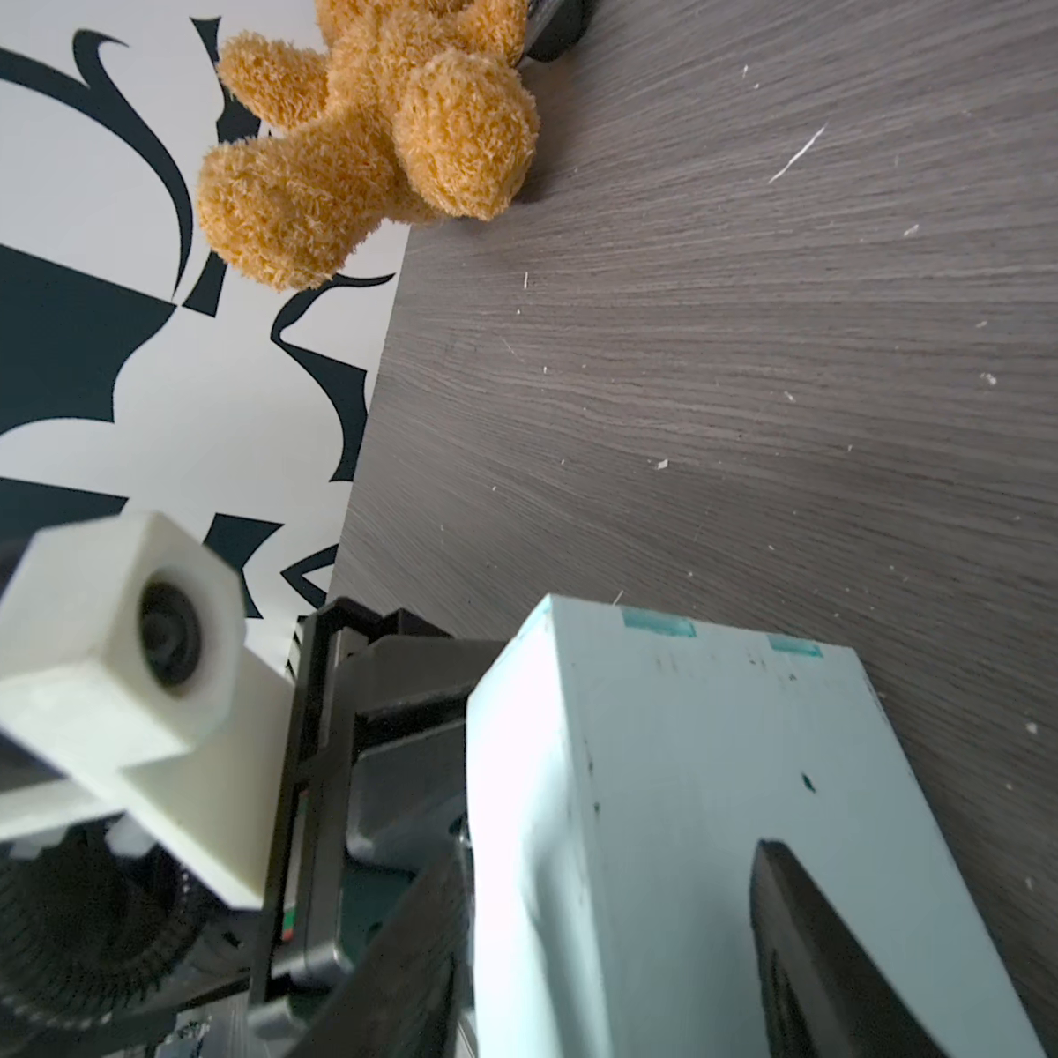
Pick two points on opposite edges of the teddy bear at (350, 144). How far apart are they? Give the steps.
Actual span ≈ 17.0 cm
Edge pixels: (224, 144), (533, 144)
Apparent span = 533 - 224 = 309 px
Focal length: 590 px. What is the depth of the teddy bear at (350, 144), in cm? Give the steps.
Distance from the camera = focal length · actual span / apparent span = 590 · 17.0 / 309 = 32.5 cm
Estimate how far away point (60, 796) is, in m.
0.10
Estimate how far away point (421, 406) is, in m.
0.46
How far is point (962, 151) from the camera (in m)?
0.17
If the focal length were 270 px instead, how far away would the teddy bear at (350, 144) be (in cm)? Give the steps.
Distance from the camera = focal length · actual span / apparent span = 270 · 17.0 / 309 = 14.9 cm
